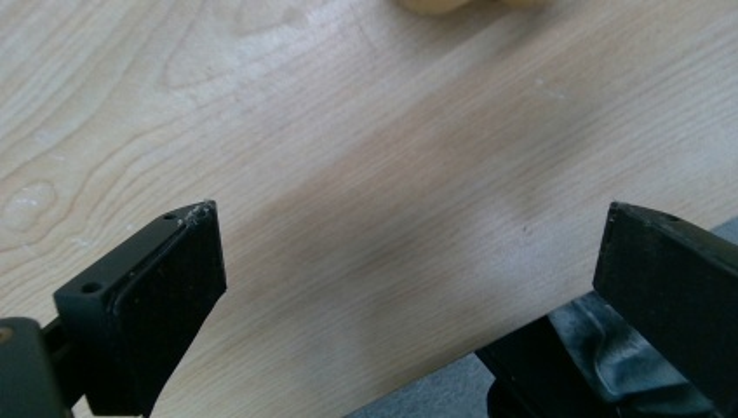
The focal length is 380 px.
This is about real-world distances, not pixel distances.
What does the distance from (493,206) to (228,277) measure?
0.09 m

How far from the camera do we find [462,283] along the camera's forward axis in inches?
4.89

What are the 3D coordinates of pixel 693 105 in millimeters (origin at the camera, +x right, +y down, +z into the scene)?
(91, -29, 105)

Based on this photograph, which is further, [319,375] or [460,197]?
[319,375]

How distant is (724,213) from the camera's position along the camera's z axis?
0.11m

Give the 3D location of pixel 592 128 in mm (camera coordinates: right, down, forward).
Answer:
(65, -24, 109)

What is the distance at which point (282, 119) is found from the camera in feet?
0.38

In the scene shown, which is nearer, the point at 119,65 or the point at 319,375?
the point at 119,65

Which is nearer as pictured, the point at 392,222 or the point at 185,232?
the point at 185,232

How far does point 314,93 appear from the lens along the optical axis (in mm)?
113

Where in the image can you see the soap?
[444,6]

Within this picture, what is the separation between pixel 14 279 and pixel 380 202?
0.14 m

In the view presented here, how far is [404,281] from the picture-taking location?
0.413 ft

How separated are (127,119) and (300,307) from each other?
8.3cm

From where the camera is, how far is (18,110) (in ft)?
0.40

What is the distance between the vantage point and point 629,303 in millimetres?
81

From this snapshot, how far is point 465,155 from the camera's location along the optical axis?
11.4cm

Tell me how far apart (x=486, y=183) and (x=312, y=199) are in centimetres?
5.5
